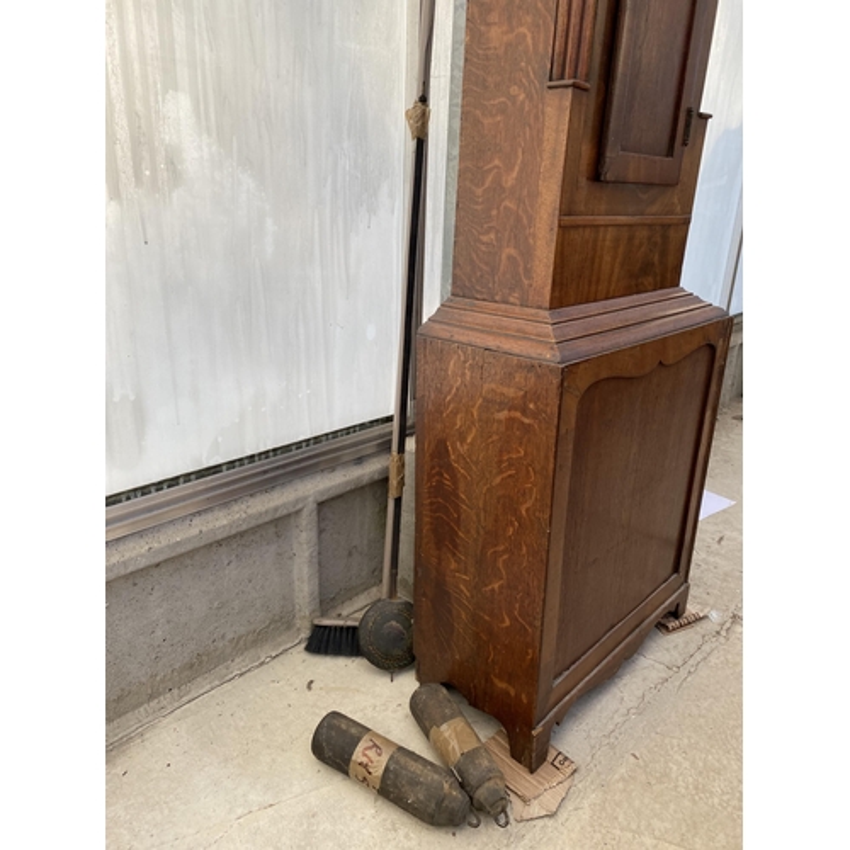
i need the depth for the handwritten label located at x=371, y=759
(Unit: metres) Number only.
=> 1.163
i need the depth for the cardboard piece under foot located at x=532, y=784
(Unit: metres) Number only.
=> 1.199
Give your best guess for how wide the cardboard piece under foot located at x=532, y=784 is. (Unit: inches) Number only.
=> 5.2
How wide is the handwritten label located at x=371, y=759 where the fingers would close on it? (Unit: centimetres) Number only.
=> 4.6
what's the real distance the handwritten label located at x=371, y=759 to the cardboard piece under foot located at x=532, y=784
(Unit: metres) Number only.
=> 0.227
